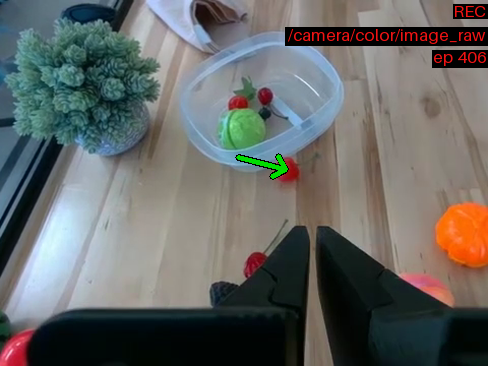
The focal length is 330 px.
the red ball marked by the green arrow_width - 2.7 centimeters
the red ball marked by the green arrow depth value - 34.1 centimeters
